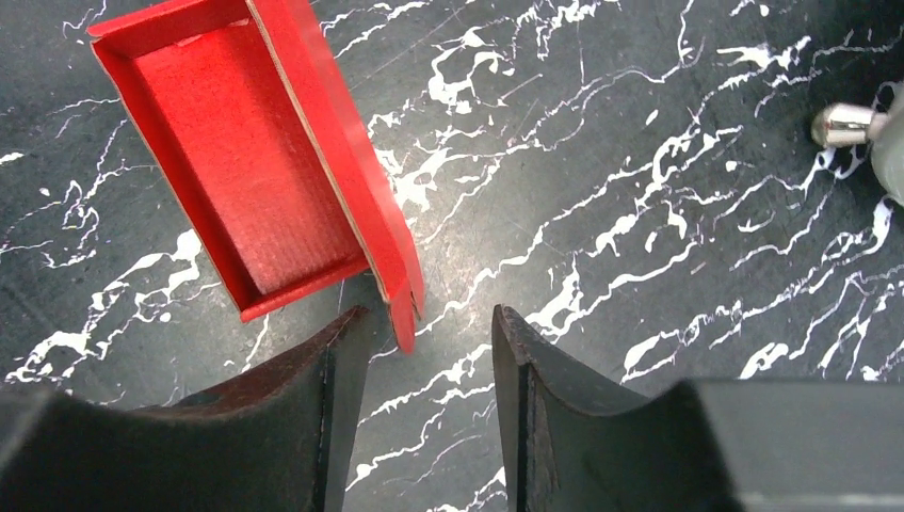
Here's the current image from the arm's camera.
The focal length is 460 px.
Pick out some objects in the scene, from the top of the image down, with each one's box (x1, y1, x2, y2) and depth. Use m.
- red cardboard box: [88, 0, 424, 352]; 0.211 m
- silver metal object: [811, 103, 888, 147]; 0.261 m

